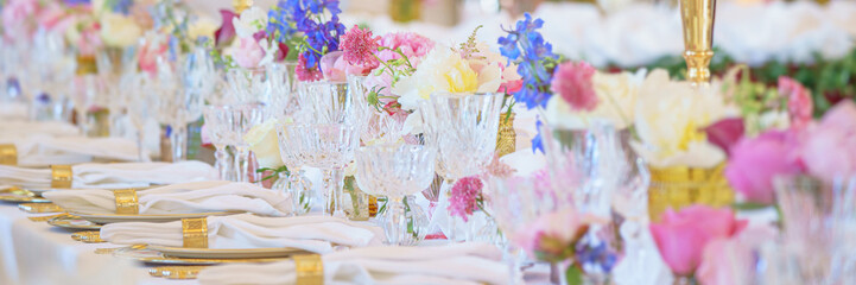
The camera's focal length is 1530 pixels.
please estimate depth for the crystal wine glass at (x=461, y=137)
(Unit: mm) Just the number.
1655
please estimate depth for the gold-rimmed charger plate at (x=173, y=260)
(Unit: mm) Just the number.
1601
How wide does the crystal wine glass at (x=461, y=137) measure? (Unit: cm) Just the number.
8
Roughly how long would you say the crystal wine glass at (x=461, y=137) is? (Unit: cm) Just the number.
16
